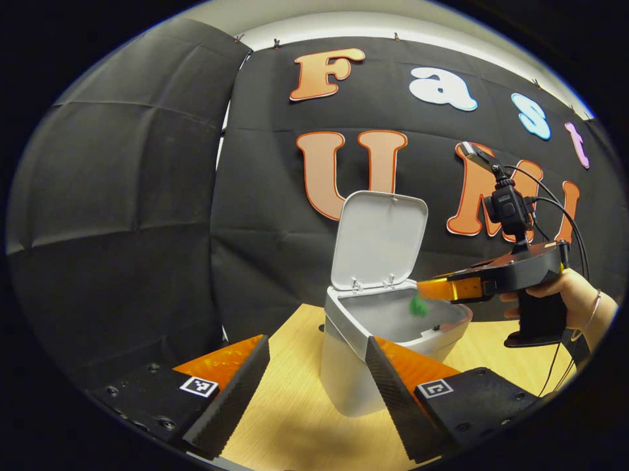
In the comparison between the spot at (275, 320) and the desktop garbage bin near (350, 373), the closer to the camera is the desktop garbage bin near (350, 373).
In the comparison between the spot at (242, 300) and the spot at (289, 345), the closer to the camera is the spot at (289, 345).
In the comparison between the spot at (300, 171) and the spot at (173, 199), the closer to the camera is the spot at (173, 199).
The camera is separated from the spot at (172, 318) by 547 millimetres.
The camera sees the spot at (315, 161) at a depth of 632 millimetres.
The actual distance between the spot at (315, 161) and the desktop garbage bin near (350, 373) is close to 638 millimetres.
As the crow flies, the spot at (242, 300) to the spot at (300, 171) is 616 millimetres.
